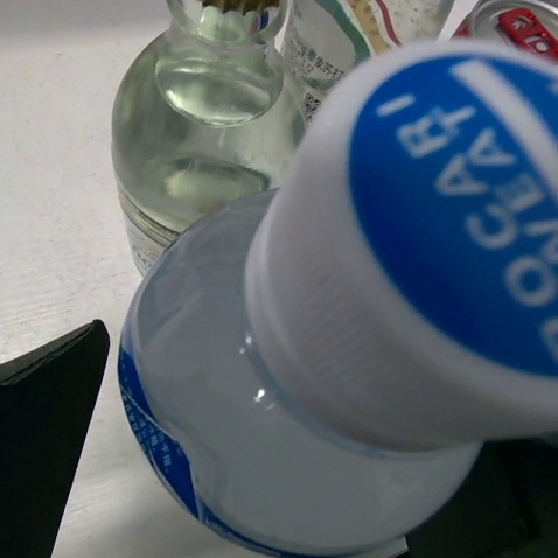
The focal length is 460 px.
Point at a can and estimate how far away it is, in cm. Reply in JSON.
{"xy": [550, 29], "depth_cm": 15.5}
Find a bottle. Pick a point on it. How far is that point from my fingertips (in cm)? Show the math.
Where the fingertips would meet: pixel (235, 337), depth ≈ 14.9 cm
Bottle: pixel (207, 125), depth ≈ 12.8 cm
Ahead = object depth − fingertip depth = 12.8 − 14.9 = -2.1 cm
Right of the fingertips ≈ -0.7 cm
Down from the fingertips ≈ -6.2 cm
Straight-line distance = √(ahead² + right² + down²) = √((-2.1)² + (-0.7)² + (-6.2)²) = 6.6 cm
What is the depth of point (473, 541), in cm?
7.9
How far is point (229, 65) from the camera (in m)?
0.111
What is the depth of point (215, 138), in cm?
12.9
